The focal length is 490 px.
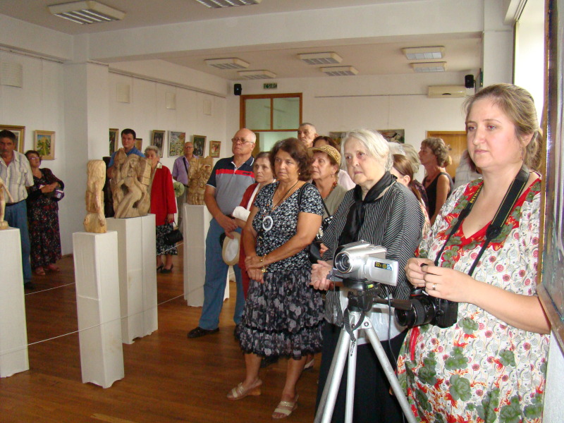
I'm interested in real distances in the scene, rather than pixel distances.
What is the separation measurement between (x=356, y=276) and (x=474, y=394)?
436mm

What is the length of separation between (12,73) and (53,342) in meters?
4.57

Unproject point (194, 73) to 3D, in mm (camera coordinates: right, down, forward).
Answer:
(-1900, -3007, 10633)

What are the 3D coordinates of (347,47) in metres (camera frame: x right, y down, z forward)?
(1.12, -2.78, 8.27)

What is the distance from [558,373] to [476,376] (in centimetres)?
38

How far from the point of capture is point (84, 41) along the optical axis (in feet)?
23.8

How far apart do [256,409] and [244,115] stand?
393 inches

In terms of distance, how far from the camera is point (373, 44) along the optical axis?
805 centimetres

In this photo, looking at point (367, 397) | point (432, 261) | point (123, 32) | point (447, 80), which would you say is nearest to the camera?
point (432, 261)

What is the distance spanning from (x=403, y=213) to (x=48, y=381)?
2.67 meters

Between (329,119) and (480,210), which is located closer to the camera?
(480,210)

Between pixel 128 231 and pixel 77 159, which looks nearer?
pixel 128 231

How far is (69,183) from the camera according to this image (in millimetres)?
7730

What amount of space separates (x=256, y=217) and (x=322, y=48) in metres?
6.17

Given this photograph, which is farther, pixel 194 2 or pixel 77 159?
pixel 77 159

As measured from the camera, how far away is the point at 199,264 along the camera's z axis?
5.00m

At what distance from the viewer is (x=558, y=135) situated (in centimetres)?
83

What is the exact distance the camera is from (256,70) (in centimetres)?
1062

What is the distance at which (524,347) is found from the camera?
1.27m

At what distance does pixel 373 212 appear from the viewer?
2090 mm

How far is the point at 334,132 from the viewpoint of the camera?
37.6 feet

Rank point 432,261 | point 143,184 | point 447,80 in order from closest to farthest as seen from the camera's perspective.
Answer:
point 432,261 < point 143,184 < point 447,80

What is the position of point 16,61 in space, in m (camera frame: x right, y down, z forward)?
(-3.74, -2.11, 6.86)
